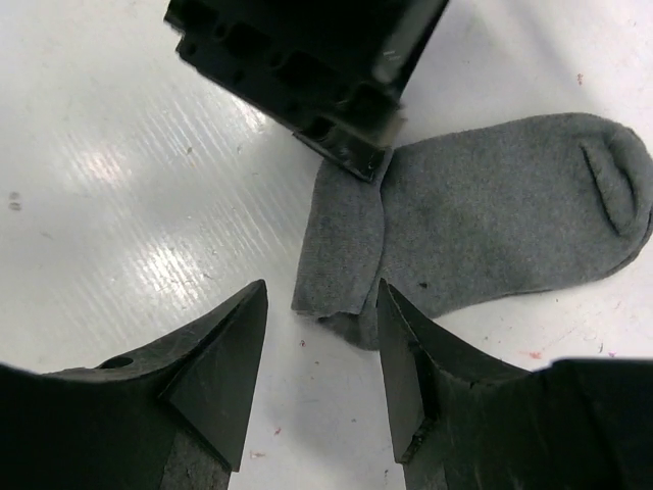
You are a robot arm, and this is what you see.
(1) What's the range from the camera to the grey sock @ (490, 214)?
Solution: Roughly 20.0 cm from the viewpoint.
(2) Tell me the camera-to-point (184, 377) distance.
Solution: The depth is 7.0 cm.
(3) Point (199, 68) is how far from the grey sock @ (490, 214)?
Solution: The distance is about 15.1 cm.
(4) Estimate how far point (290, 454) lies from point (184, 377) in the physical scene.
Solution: It's about 14.2 cm.
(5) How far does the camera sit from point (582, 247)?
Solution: 20.1 cm.
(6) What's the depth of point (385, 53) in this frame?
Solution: It's 8.2 cm away.
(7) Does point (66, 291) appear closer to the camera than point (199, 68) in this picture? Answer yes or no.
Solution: No.
